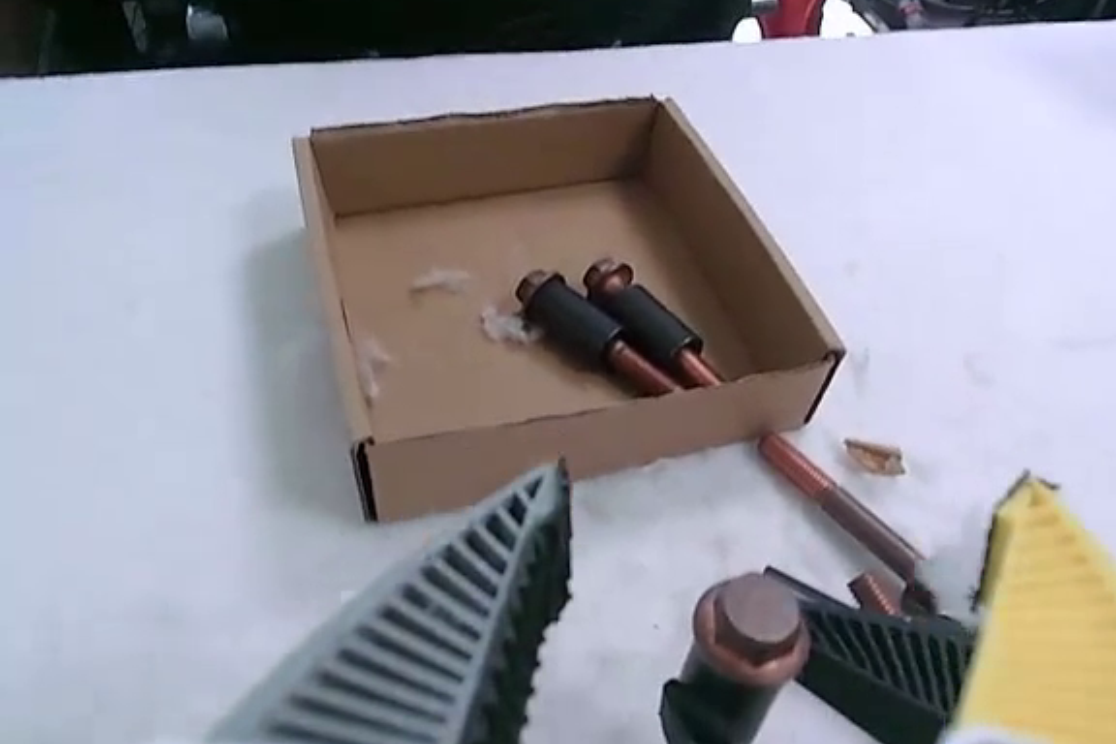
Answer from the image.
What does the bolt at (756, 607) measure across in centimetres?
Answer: 1.5 cm
